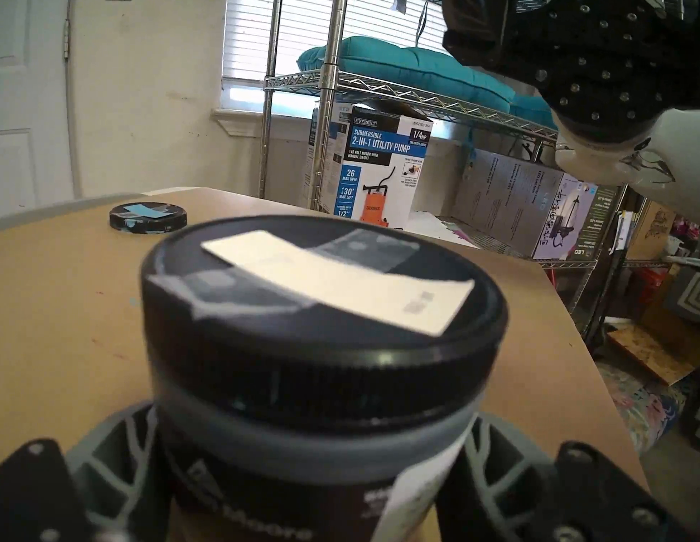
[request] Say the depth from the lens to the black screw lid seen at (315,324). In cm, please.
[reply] Roughly 4.9 cm from the viewpoint.
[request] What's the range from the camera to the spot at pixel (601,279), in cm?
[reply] Somewhere near 143.1 cm.
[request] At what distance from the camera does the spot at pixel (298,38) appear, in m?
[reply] Approximately 1.033 m.
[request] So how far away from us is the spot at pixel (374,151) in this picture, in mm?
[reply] The spot at pixel (374,151) sits about 746 mm away.
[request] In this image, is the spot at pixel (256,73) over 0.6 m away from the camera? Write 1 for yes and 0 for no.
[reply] 1
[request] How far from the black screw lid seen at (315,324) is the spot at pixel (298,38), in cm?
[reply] Best guess: 123.0 cm.
